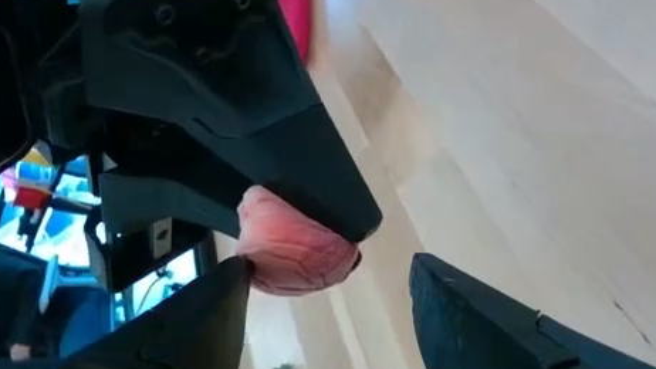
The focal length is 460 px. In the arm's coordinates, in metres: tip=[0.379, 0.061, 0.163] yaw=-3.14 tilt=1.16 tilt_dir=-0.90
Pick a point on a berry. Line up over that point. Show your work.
Berry: at (293, 250)
Spot straight below the gripper: (332, 275)
Offset right in the picture ≈ -0.004 m
Offset up in the picture ≈ 0.006 m
Picture right, in the arm's axes = (cos(yaw), sin(yaw)) = (cos(-3.14), sin(-3.14)) = (-1.000, -0.002)
Picture up, in the arm's axes = (-sin(yaw), cos(yaw)) = (0.002, -1.000)
Move = offset right × picture right + offset up × picture up = -0.004 × (-1.000, -0.002) + 0.006 × (0.002, -1.000) = (0.004, -0.006) m
Target = tip + move = (0.379, 0.061) + (0.004, -0.006) = (0.383, 0.055) m
Length of the move = √(0.004² + (-0.006)²) = 0.007 m
Lined up before moving (within 0.02 m)? 0.007 < 0.02, so yes
